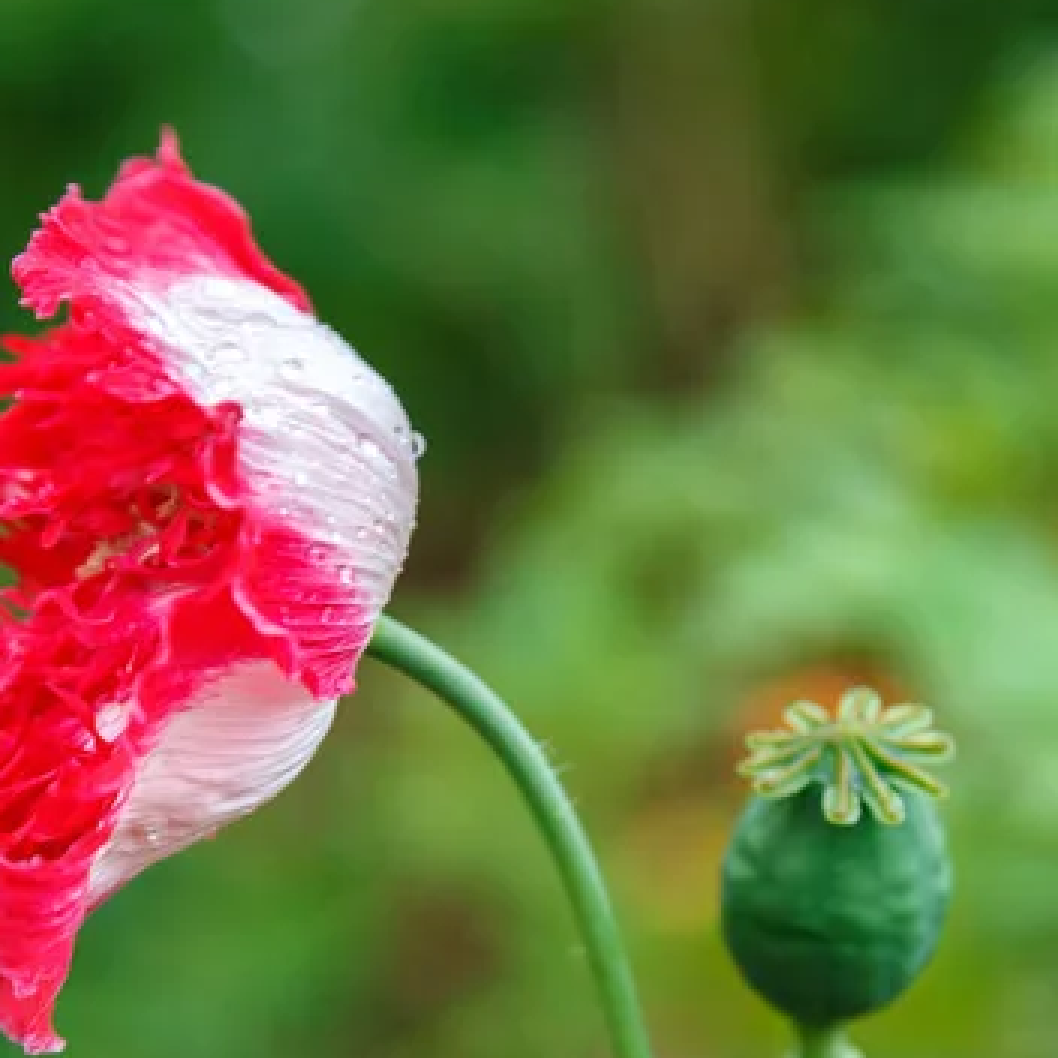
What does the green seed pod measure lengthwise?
In the real world, the longest dimension of the green seed pod is about 0.037 m.
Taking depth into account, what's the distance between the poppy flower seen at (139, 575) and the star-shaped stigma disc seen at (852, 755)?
Between the poppy flower seen at (139, 575) and the star-shaped stigma disc seen at (852, 755), the distance is 0.079 m.
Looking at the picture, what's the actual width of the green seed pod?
The span of the green seed pod from edge to edge is 0.024 m.
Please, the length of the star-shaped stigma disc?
At its longest, the star-shaped stigma disc measures roughly 0.022 m.
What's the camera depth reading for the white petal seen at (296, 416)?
Measured from the camera, the white petal seen at (296, 416) is 0.397 m away.
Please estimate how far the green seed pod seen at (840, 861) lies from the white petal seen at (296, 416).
The distance of the green seed pod seen at (840, 861) from the white petal seen at (296, 416) is about 0.076 m.
